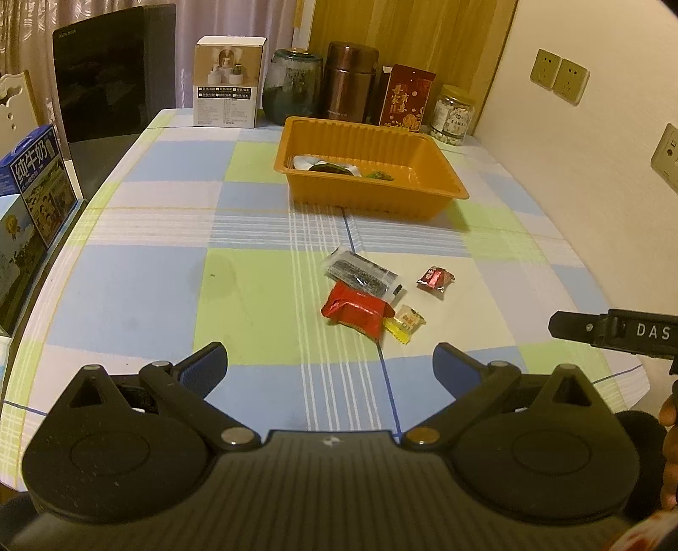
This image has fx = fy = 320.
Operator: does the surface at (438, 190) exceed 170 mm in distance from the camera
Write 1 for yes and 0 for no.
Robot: 1
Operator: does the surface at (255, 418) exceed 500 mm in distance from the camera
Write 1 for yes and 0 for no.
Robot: 0
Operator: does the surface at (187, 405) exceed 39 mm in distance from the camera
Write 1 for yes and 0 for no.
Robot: 1
